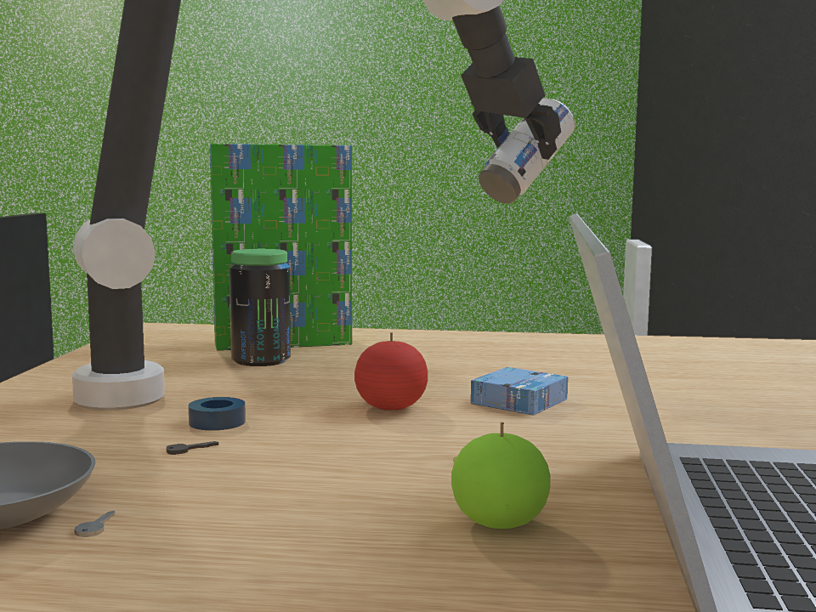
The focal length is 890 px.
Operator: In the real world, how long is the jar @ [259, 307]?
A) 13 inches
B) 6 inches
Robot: B
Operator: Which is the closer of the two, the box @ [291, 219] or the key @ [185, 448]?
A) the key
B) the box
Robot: A
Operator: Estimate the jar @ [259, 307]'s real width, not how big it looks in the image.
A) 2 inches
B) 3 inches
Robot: B
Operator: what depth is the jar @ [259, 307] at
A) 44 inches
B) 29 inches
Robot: A
